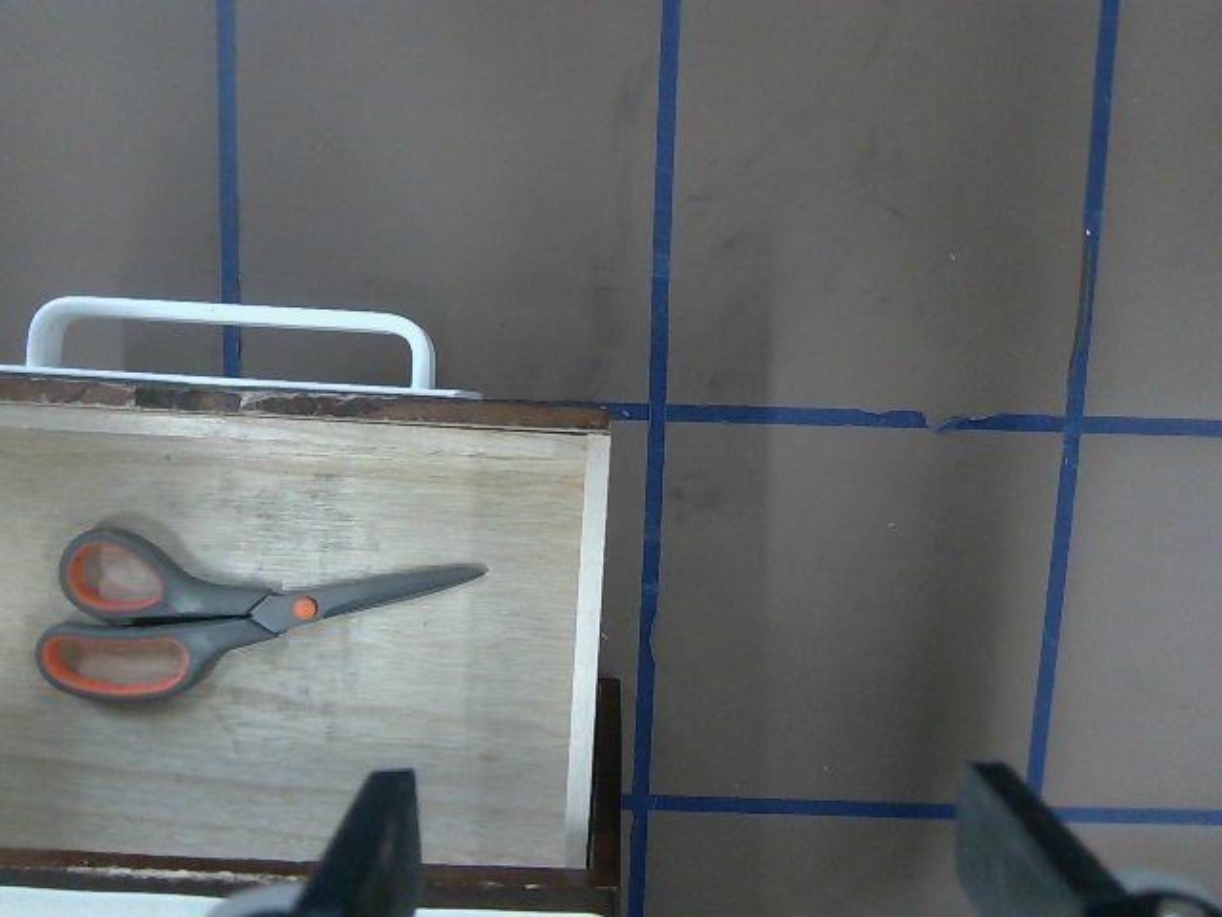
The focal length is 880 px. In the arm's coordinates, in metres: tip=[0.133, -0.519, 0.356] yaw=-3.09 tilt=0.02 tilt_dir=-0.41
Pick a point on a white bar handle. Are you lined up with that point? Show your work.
White bar handle: at (52, 319)
Going straight down, the gripper lands at: (651, 508)
Gap right in the image: about -0.251 m
Gap up in the image: about 0.103 m
Image right, in the arm's axes = (cos(yaw), sin(yaw)) = (cos(-3.09), sin(-3.09)) = (-0.999, -0.052)
Image up, in the arm's axes = (-sin(yaw), cos(yaw)) = (0.052, -0.999)
Move = gap right * image right + gap up * image up = -0.251 * (-0.999, -0.052) + 0.103 * (0.052, -0.999) = (0.256, -0.090) m
Target = tip + move = (0.133, -0.519) + (0.256, -0.090) = (0.389, -0.609) m
Length of the move = sqrt(0.256^2 + (-0.090)^2) = 0.271 m
Lined up (within 0.02 m)? 0.271 >= 0.02, so no
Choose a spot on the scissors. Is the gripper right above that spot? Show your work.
Scissors: at (167, 629)
Going straight down, the gripper lands at: (651, 508)
Gap right in the image: about -0.214 m
Gap up in the image: about -0.030 m
Image right, in the arm's axes = (cos(yaw), sin(yaw)) = (cos(-3.09), sin(-3.09)) = (-0.999, -0.052)
Image up, in the arm's axes = (-sin(yaw), cos(yaw)) = (0.052, -0.999)
Move = gap right * image right + gap up * image up = -0.214 * (-0.999, -0.052) + (-0.030) * (0.052, -0.999) = (0.212, 0.041) m
Target = tip + move = (0.133, -0.519) + (0.212, 0.041) = (0.345, -0.478) m
Length of the move = sqrt(0.212^2 + 0.041^2) = 0.216 m
Lined up (within 0.02 m)? 0.216 >= 0.02, so no
